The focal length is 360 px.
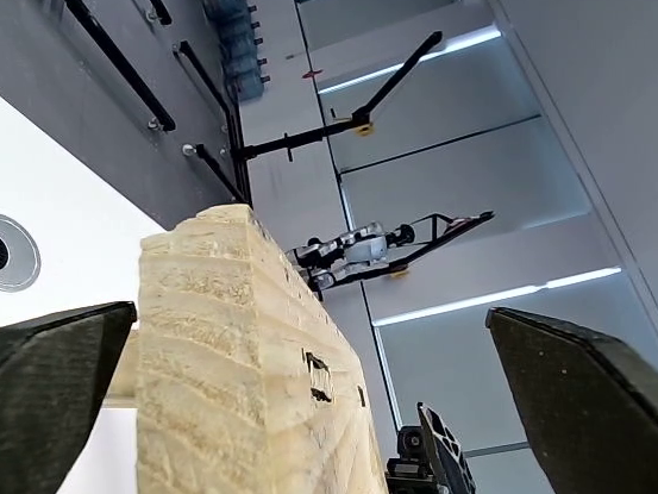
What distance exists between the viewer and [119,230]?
1.344 feet

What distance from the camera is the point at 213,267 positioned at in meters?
0.078

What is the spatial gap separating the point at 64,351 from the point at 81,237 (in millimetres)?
342

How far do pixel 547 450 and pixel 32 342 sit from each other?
0.100 meters

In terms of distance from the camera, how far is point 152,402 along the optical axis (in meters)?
0.061

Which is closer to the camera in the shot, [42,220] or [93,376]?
[93,376]

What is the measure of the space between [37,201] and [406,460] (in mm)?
378

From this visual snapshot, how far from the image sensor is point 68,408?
66 millimetres

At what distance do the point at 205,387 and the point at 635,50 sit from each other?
9.416ft

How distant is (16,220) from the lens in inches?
11.31

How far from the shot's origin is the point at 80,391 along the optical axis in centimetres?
7.0

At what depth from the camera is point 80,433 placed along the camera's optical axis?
0.068 meters

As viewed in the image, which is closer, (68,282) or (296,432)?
(296,432)

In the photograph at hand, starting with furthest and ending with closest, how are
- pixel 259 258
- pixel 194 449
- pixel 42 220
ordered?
pixel 42 220 → pixel 259 258 → pixel 194 449

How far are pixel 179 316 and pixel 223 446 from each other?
27 millimetres

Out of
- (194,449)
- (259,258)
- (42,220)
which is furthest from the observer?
(42,220)

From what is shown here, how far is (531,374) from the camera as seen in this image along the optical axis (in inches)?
3.07

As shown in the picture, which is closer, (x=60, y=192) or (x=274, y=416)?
(x=274, y=416)

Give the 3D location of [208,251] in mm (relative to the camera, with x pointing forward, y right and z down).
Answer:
(81, -27, 1)

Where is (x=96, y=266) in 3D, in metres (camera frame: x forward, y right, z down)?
(0.359, -0.233, 0.020)

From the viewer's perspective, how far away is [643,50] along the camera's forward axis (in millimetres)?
2069

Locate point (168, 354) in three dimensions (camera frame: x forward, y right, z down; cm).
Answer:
(6.7, -3.1, 2.0)
